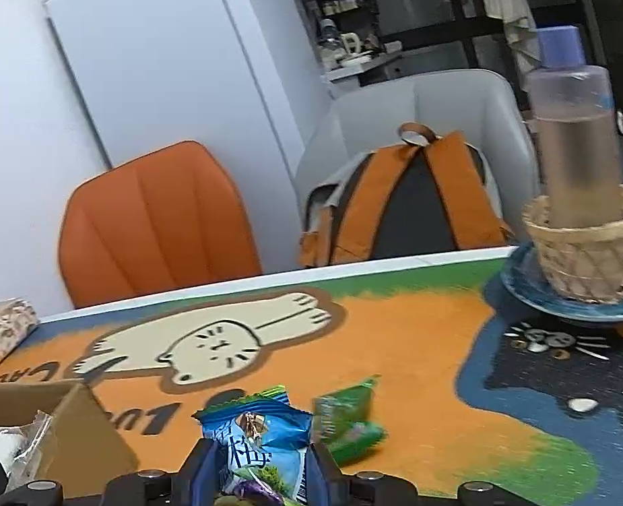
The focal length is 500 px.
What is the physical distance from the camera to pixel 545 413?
28.5cm

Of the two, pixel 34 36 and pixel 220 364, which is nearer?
pixel 220 364

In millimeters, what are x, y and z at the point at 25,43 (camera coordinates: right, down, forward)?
(-719, -584, 1088)

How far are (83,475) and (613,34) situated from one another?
3.052 meters

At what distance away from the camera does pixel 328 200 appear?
90.2 cm

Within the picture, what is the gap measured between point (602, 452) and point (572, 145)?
199mm

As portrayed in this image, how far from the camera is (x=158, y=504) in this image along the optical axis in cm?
8.8

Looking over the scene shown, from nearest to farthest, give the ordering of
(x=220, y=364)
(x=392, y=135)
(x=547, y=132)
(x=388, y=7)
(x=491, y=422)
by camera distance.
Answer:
1. (x=491, y=422)
2. (x=547, y=132)
3. (x=220, y=364)
4. (x=392, y=135)
5. (x=388, y=7)

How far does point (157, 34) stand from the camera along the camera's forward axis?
3.649ft

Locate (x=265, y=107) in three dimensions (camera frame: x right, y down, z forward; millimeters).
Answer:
(-101, -343, 1145)

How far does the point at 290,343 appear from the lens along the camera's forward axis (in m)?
0.457

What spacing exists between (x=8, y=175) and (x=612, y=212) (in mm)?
1158

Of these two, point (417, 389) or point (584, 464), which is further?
point (417, 389)

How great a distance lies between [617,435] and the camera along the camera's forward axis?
24.7 cm

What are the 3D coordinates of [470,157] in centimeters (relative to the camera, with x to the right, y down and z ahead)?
(24.6, -15.3, 74.7)

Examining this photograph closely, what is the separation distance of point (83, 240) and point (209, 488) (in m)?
1.158

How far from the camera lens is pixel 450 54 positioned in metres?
2.953

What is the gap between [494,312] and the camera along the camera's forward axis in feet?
1.333

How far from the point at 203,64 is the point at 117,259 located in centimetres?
51.8

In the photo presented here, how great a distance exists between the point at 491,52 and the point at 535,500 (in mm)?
3187

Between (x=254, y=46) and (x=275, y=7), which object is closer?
(x=254, y=46)

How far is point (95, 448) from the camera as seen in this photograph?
0.890 ft

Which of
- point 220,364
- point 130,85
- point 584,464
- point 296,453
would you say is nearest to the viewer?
point 296,453
